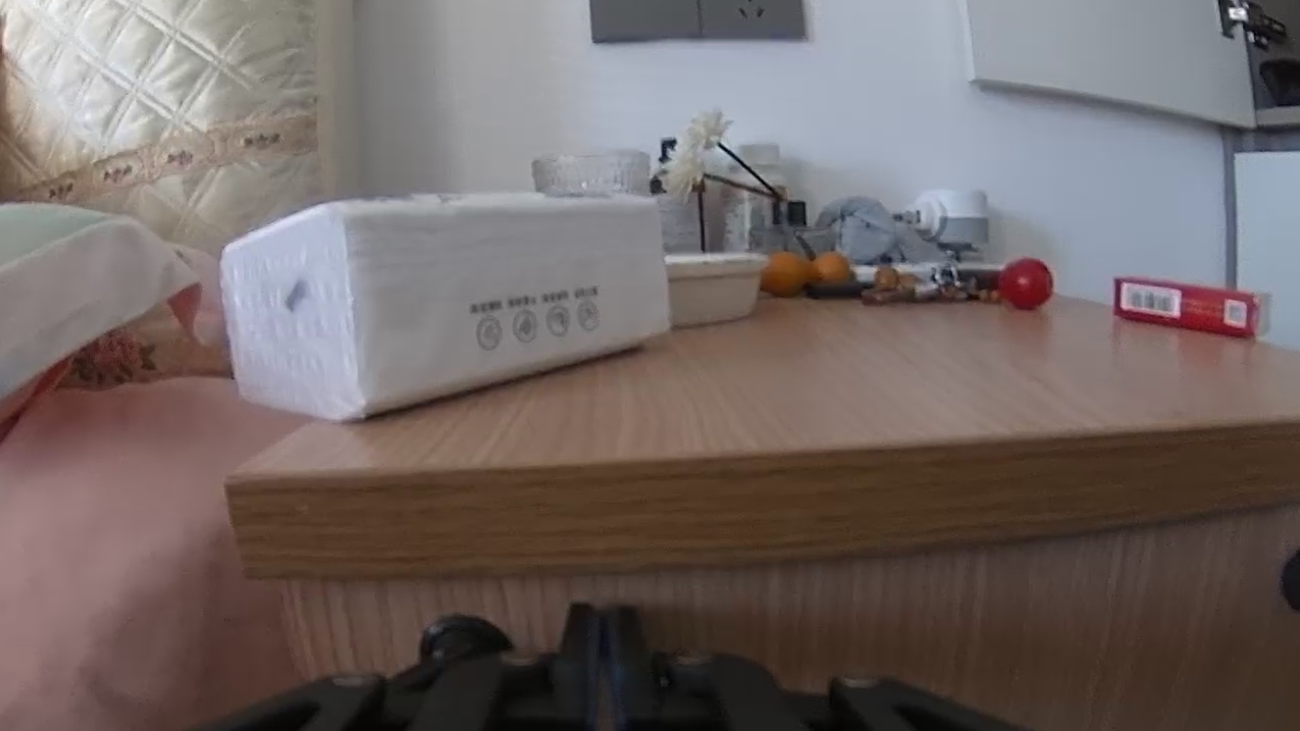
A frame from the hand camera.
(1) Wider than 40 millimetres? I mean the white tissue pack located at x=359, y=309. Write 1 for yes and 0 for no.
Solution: 1
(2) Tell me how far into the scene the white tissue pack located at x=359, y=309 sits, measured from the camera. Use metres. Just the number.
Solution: 0.183
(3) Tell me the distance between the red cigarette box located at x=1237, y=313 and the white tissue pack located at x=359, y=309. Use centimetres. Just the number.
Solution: 38.1
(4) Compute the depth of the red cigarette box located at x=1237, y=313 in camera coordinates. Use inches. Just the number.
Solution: 10.7
